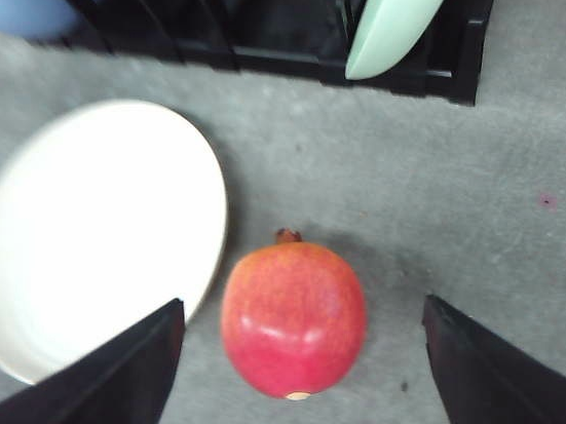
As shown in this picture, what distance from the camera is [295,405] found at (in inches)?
10.78

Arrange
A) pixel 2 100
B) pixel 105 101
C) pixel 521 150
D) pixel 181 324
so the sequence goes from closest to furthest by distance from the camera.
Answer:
pixel 181 324 → pixel 521 150 → pixel 105 101 → pixel 2 100

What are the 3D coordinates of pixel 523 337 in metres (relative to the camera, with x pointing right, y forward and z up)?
(0.129, 0.248, -0.068)

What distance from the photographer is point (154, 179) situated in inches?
13.78

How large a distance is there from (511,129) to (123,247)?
0.896 feet

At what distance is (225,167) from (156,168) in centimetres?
5.3

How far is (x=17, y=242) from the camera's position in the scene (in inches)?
14.54

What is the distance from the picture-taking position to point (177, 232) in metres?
0.327

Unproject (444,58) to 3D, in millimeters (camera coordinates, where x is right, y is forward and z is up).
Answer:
(101, 285, 96)

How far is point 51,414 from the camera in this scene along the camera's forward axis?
0.075 metres

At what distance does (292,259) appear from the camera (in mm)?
232

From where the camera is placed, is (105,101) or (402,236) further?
(105,101)

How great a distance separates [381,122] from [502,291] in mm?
131

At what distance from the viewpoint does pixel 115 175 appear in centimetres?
36.5

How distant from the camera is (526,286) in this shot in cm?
25.5

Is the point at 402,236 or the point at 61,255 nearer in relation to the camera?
the point at 402,236

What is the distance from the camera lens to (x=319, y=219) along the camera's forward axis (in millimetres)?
304

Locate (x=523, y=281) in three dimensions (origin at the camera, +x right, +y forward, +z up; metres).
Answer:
(0.134, 0.256, -0.039)

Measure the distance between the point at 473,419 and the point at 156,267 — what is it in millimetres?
262

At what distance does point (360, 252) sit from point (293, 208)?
55 millimetres

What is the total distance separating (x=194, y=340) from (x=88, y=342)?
0.250 feet

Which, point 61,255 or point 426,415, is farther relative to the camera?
point 61,255

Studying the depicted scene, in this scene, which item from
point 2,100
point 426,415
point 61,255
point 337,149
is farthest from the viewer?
point 2,100
